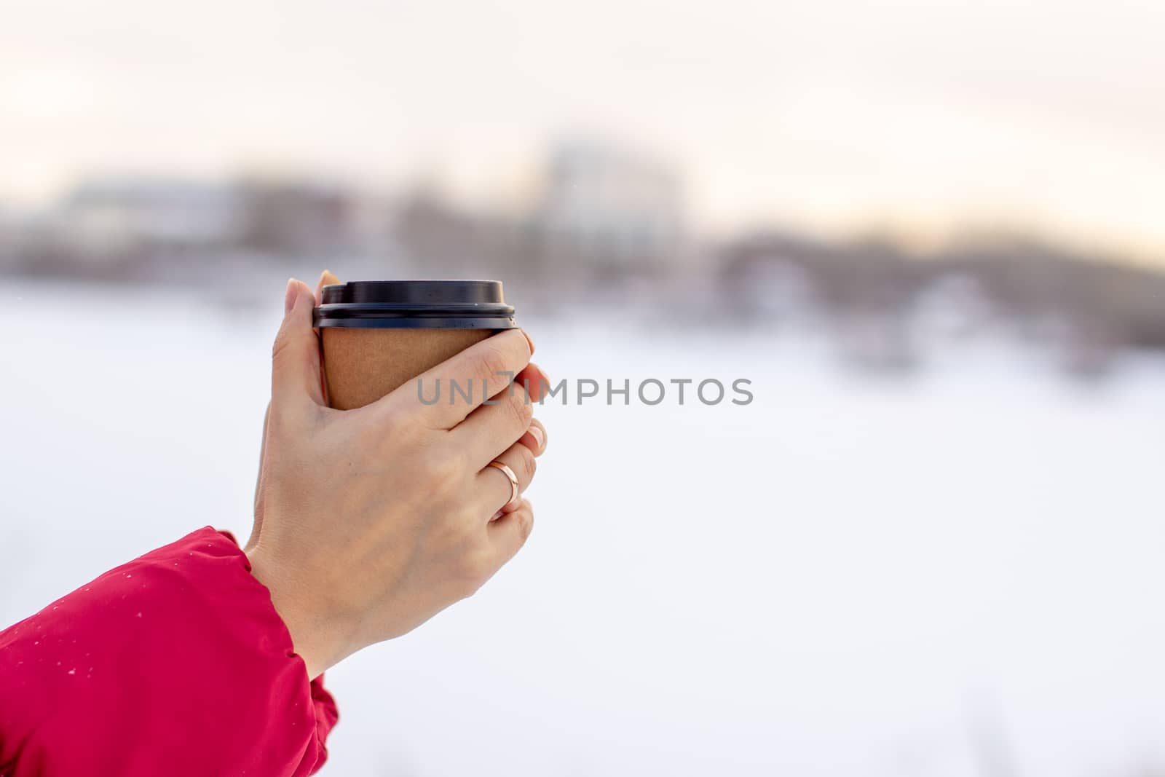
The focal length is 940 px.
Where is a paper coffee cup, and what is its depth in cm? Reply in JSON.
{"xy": [400, 332], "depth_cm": 42.6}
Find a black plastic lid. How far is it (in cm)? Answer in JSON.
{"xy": [416, 304], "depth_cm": 42.4}
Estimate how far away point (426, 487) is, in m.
0.41
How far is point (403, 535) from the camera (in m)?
0.42
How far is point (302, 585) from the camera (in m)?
0.41
